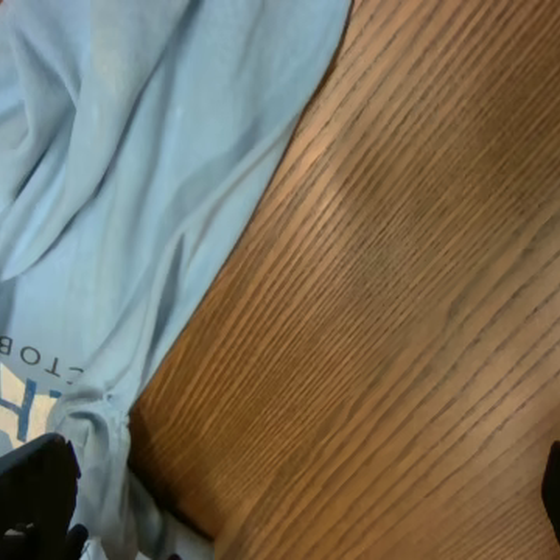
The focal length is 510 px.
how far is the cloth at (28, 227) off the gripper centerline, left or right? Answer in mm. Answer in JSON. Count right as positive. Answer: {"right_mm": -157}
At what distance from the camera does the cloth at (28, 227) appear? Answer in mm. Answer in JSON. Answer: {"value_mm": 278}
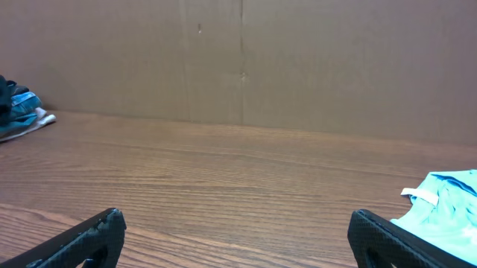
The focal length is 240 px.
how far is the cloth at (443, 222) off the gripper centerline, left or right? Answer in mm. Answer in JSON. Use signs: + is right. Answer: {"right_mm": 284}
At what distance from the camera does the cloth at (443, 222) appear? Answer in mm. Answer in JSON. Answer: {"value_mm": 330}
